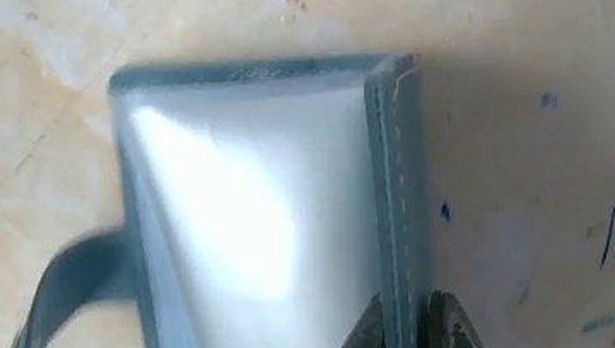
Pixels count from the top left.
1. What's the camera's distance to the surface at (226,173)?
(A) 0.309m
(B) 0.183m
(B) 0.183m
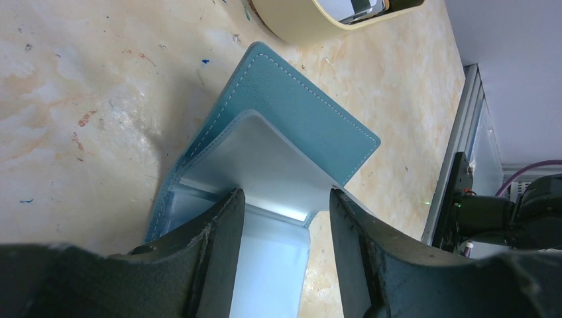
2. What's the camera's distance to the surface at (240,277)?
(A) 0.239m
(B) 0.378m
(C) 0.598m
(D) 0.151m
(D) 0.151m
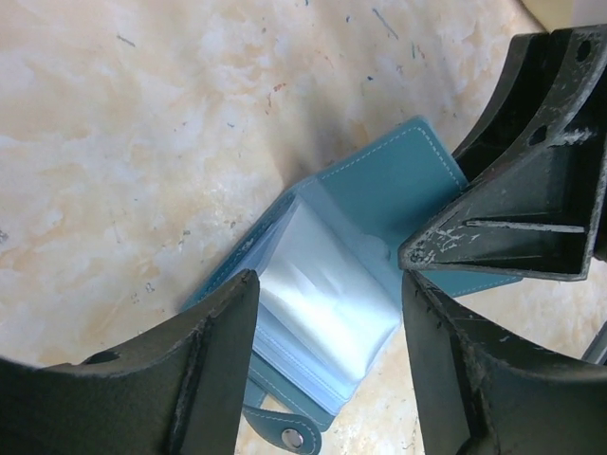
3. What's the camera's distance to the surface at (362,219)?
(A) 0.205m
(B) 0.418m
(A) 0.205m
